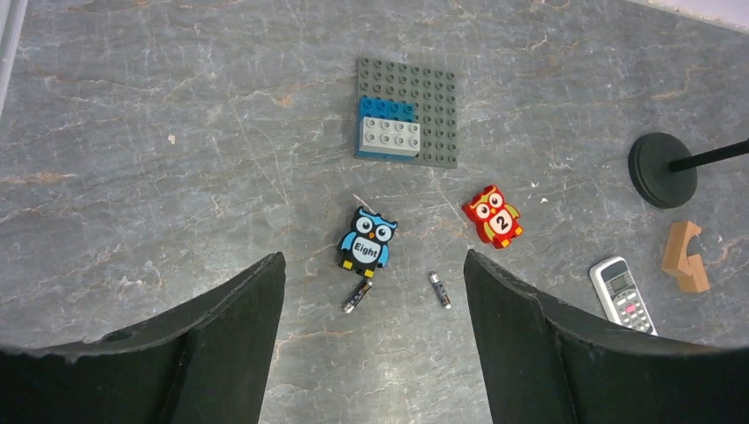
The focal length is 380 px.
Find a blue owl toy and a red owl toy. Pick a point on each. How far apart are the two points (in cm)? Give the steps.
Blue owl toy: pixel (362, 246), depth ≈ 41.0 cm
Red owl toy: pixel (492, 214), depth ≈ 45.8 cm
Offset in the image plane ≈ 15.8 cm
Depth offset = 45.8 − 41.0 = 4.8 cm
Distance = √(offset in the image plane² + depth offset²) = √(15.8² + 4.8²) = 16.5 cm
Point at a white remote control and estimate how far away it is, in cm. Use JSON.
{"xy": [612, 278], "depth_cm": 49.1}
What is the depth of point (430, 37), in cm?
50.2
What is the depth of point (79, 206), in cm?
36.4
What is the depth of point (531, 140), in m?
0.515
